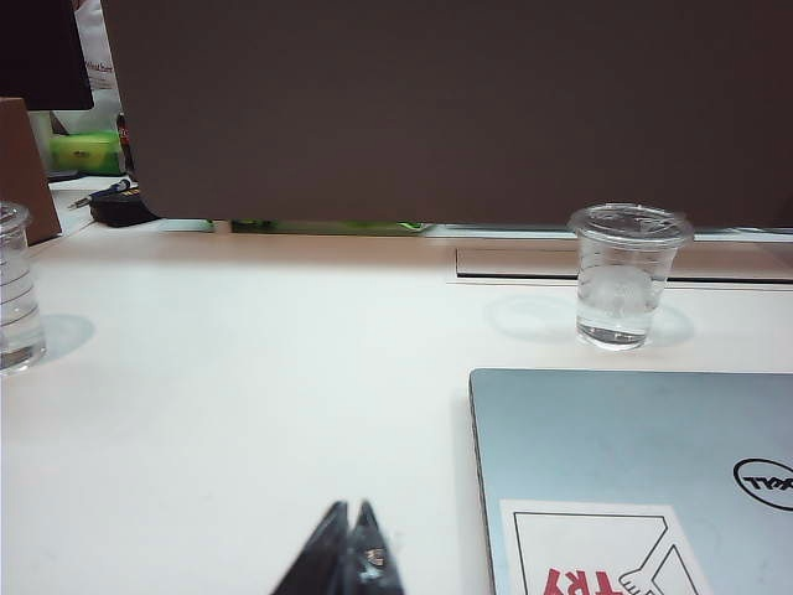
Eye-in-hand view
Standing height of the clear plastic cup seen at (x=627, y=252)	4 in
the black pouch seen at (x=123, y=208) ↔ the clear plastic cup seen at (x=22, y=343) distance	15 in
